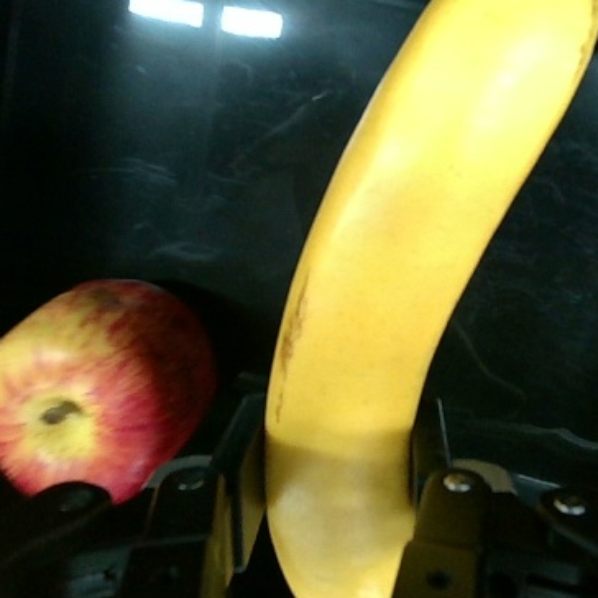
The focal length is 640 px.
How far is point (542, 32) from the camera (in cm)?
10.8
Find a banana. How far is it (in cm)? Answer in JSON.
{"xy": [423, 240], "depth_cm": 11.6}
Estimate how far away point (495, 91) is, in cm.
10.8
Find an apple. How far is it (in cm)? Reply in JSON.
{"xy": [96, 381], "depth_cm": 19.5}
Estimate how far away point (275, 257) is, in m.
0.249
